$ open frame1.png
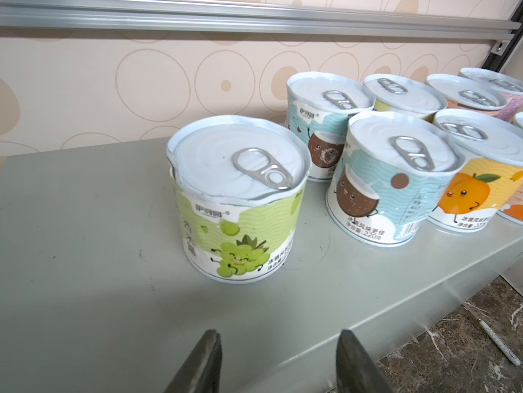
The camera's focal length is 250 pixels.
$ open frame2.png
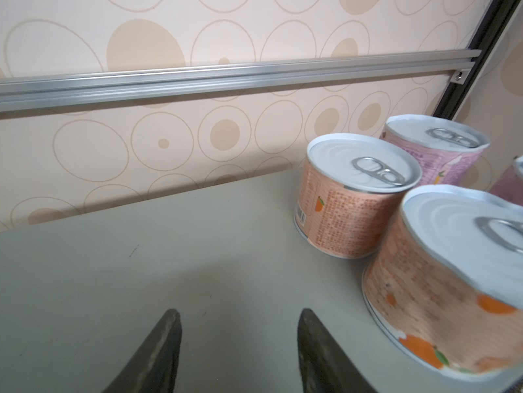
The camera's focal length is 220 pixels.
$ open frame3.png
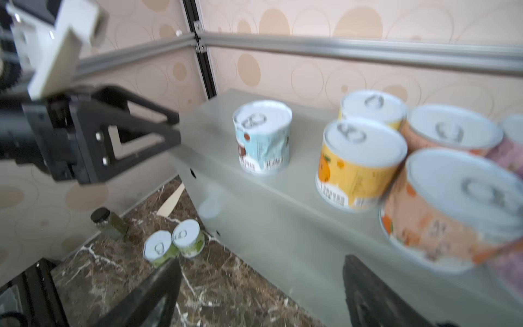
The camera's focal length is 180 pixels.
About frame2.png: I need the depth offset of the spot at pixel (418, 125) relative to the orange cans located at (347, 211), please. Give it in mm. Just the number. 70
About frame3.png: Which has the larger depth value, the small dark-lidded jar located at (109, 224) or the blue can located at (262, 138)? small dark-lidded jar
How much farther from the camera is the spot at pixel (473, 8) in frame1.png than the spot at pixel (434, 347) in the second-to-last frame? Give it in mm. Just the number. 359
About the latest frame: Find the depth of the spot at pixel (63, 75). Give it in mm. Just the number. 160
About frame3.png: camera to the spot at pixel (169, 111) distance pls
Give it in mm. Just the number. 246
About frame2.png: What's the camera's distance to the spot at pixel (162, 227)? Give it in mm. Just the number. 182
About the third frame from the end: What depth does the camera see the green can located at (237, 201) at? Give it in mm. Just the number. 107
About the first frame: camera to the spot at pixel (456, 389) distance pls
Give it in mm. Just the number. 401
